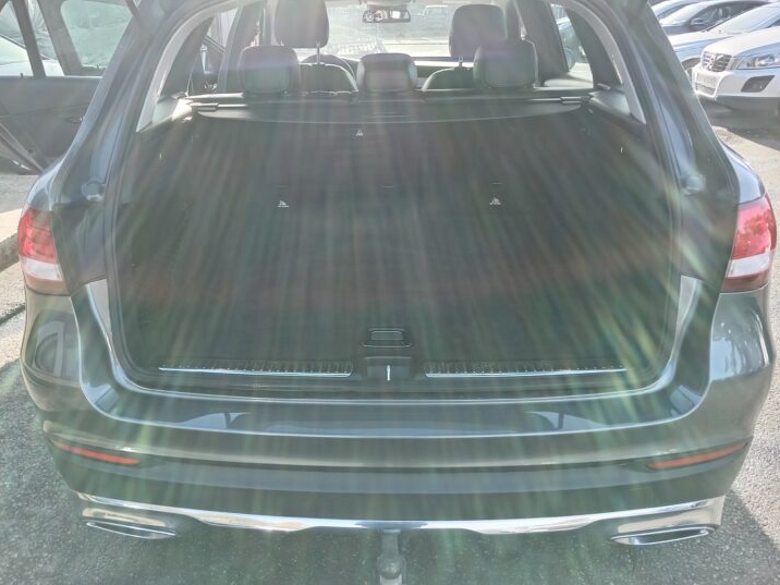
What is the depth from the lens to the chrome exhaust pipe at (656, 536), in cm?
147.4
